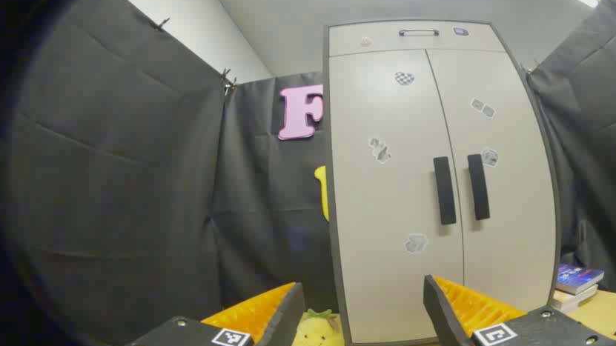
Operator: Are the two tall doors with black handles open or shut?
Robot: Shut
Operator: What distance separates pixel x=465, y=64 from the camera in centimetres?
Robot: Its depth is about 43.5 cm.
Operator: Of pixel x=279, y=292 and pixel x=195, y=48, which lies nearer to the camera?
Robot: Pixel x=279, y=292.
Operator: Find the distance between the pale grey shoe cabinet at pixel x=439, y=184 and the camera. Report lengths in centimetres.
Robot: The depth is 38.4 cm.
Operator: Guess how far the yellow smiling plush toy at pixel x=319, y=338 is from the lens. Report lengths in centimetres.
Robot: Somewhere near 52.1 cm.
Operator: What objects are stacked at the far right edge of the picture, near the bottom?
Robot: Books
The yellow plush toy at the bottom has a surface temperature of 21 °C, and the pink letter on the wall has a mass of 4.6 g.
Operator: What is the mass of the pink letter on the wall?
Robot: 4.6 g
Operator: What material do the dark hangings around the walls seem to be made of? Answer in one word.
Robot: Fabric
